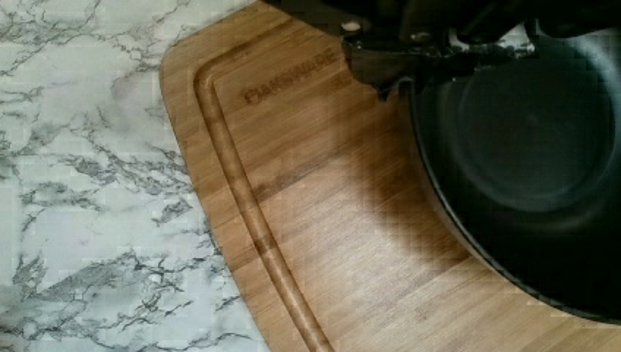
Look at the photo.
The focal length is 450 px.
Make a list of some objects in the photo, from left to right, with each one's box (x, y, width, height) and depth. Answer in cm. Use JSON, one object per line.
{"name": "wooden cutting board", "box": [161, 3, 460, 349], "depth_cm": 21.5}
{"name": "black frying pan", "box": [404, 29, 217, 294], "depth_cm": 22.2}

